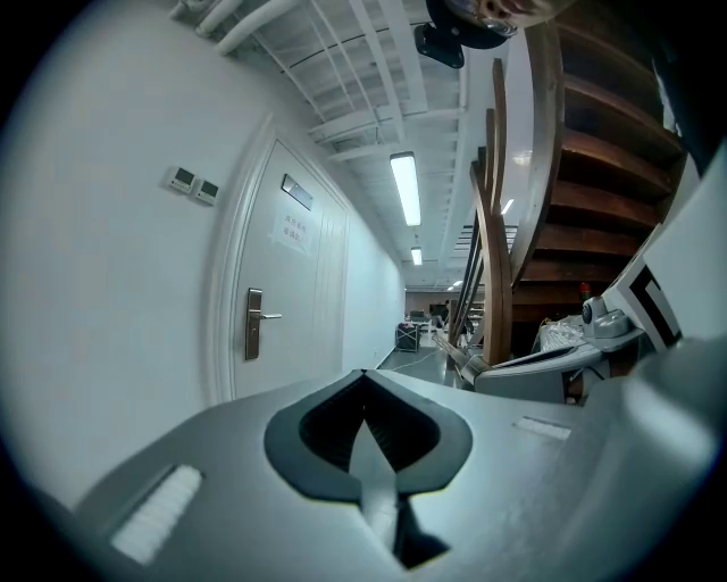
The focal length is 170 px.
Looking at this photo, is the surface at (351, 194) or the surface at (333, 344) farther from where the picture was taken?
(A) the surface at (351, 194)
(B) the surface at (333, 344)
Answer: (A)
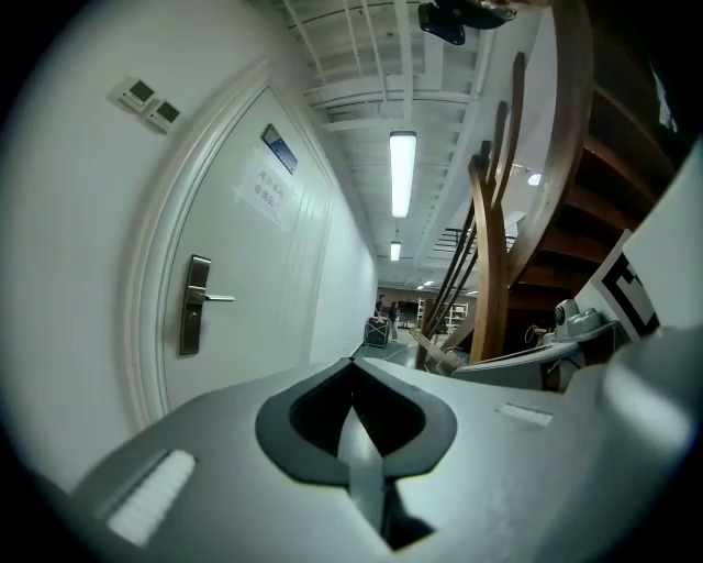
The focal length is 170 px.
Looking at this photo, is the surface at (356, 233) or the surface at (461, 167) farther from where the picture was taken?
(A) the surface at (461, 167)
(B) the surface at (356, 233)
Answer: (B)
